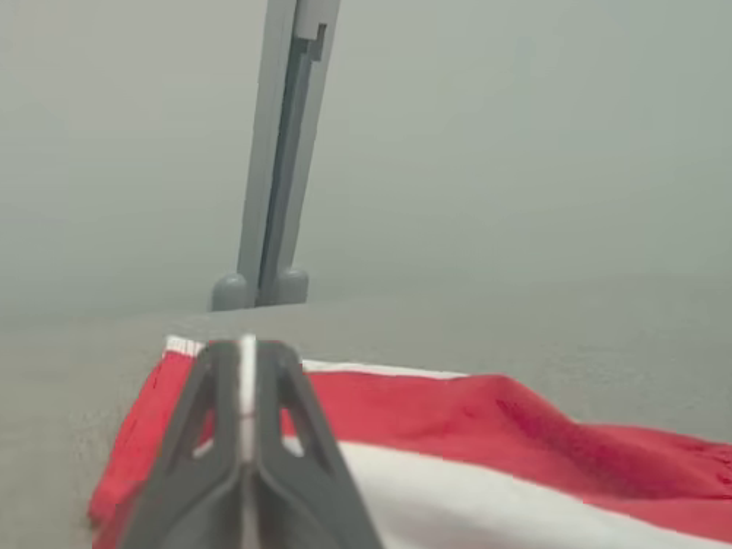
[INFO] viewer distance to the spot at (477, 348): 48 cm
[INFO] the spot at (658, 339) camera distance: 55 cm
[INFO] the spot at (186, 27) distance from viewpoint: 64 cm
